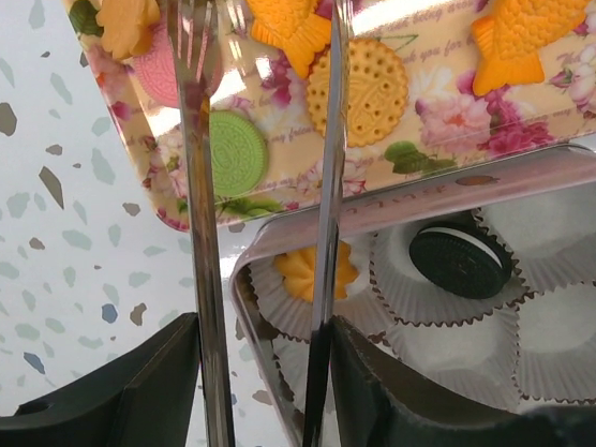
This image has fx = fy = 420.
Input: Would the claim 'the orange flower cookie at pixel <378, 80> sits to the left of the pink cookie at pixel <154, 66> from the camera's view' be a mistake? Answer in JSON.
Output: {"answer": "yes"}
Input: Which sits closer to the frame's right border: the pink cookie at pixel <154, 66> or the orange flower cookie at pixel <378, 80>? Answer in JSON.
Output: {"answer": "the orange flower cookie"}
